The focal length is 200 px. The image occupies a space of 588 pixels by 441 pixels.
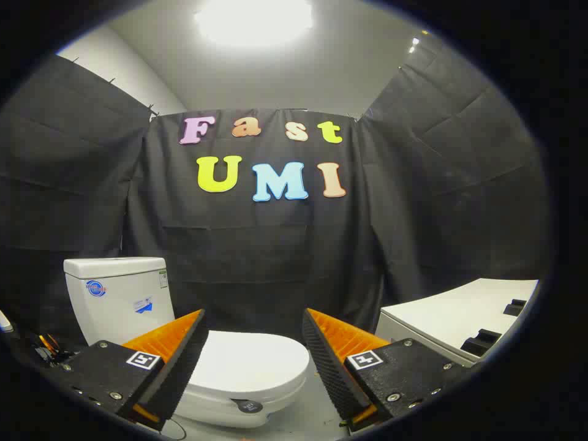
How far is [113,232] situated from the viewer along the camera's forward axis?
91.5cm

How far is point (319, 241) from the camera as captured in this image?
3.965 ft

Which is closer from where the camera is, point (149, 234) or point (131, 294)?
point (131, 294)

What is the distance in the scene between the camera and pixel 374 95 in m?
2.17

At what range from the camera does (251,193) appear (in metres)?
1.28

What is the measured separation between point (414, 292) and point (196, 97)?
12.036 ft

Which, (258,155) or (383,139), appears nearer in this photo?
(383,139)

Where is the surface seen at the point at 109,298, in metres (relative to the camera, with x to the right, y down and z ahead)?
(-0.401, 0.200, 0.269)

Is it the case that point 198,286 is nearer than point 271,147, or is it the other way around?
point 198,286

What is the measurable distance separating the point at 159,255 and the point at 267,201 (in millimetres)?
815

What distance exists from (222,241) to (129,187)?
90.9 cm

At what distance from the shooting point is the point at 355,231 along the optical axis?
4.067 ft

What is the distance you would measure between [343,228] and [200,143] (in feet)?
4.32

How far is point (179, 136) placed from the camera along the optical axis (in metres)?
1.39

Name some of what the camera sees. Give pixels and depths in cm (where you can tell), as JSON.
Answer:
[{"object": "toilet", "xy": [206, 367]}, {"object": "tank", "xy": [117, 297], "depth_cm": 29.6}, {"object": "lid", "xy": [246, 367]}]

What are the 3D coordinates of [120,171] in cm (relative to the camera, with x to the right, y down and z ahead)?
(-125.8, -45.2, 103.2)

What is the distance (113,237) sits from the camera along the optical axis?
903 millimetres

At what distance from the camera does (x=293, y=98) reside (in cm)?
245.4
